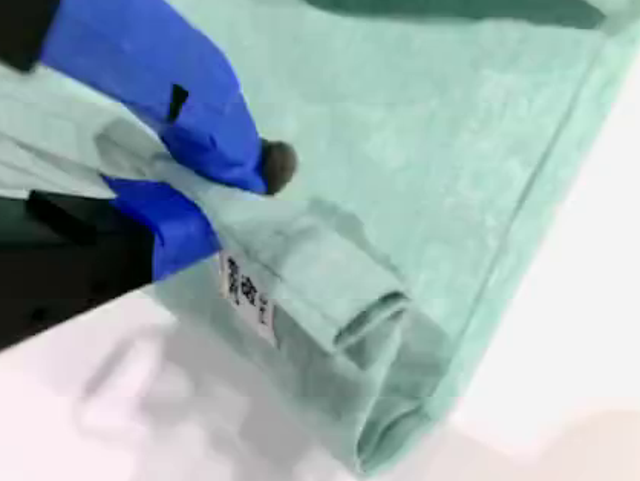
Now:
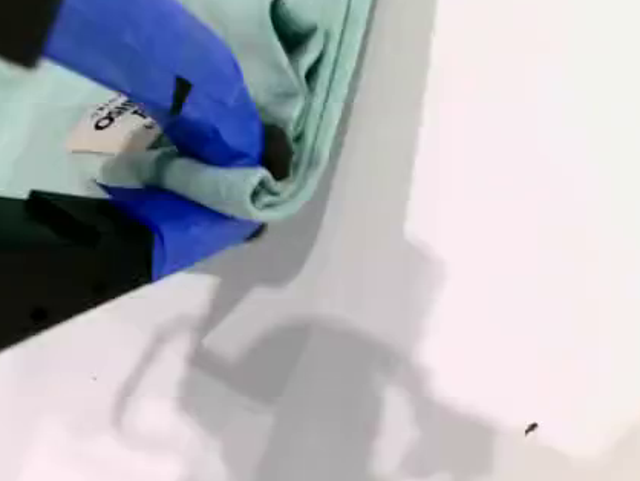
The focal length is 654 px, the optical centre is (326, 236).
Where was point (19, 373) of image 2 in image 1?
[98, 338]
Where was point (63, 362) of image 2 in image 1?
[155, 340]
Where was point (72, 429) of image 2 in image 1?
[149, 412]
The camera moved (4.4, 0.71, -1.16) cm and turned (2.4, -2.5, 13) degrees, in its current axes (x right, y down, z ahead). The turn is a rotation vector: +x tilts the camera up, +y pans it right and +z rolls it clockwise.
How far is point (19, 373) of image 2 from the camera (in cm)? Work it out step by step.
Match in image 1: (98, 338)
Lens distortion: too large to triangulate
Estimated depth ≈ 19.5 cm
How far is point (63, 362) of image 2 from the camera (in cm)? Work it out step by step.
Match in image 1: (155, 340)
Lens distortion: too large to triangulate
Estimated depth ≈ 18.3 cm
